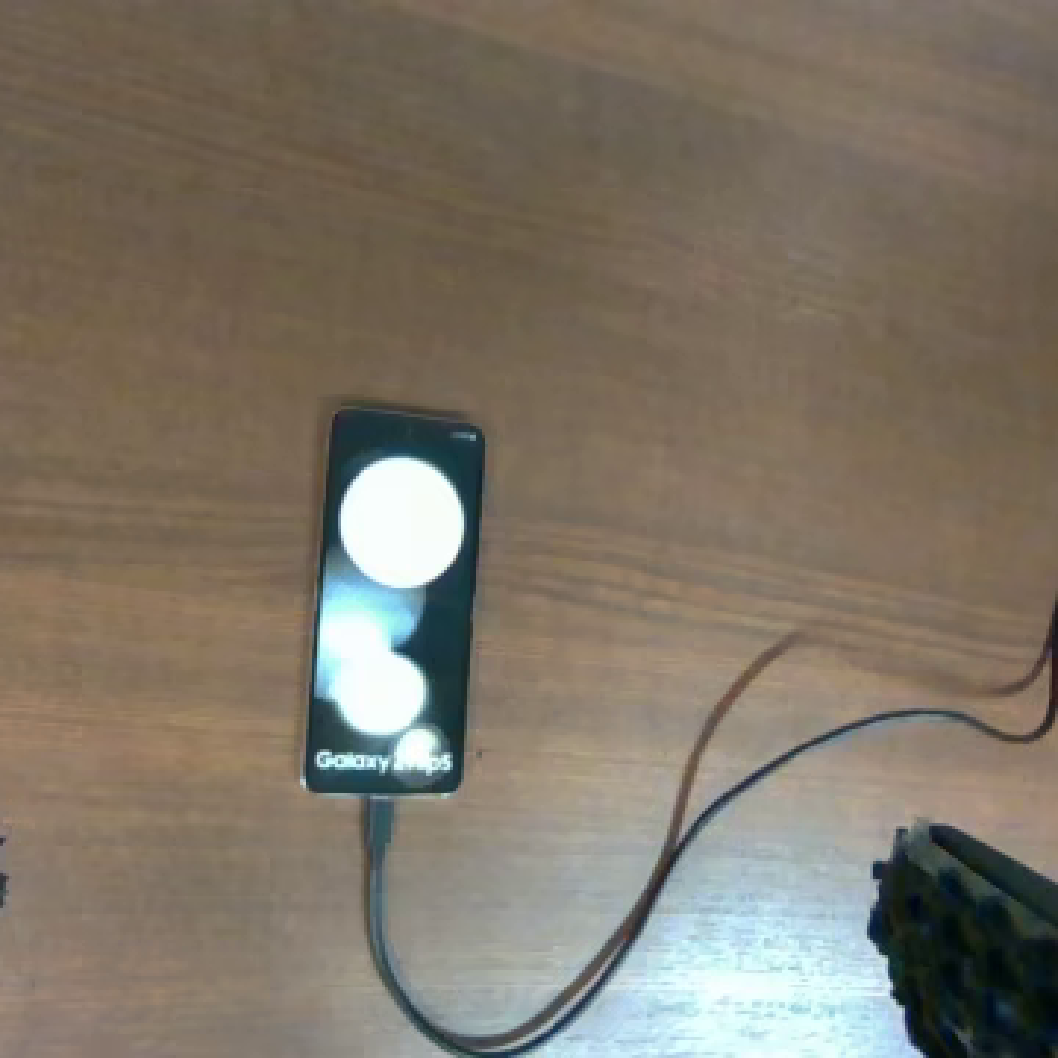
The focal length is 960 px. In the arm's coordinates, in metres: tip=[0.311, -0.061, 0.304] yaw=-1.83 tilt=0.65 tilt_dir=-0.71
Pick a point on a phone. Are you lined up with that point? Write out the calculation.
Phone: pixel (404, 483)
Spot straight below the gripper: (217, 696)
Gap right in the image ≈ 0.076 m
Gap up in the image ≈ 0.093 m
Image right, in the arm's axes = (cos(yaw), sin(yaw)) = (cos(-1.83), sin(-1.83)) = (-0.256, -0.967)
Image up, in the arm's axes = (-sin(yaw), cos(yaw)) = (0.967, -0.256)
Move = gap right × image right + gap up × image up = 0.076 × (-0.256, -0.967) + 0.093 × (0.967, -0.256) = (0.070, -0.097) m
Target = tip + move = (0.311, -0.061) + (0.070, -0.097) = (0.381, -0.158) m
Distance to move = √(0.070² + (-0.097)²) = 0.120 m
Lined up (within 0.02 m)? 0.120 ≥ 0.02, so no
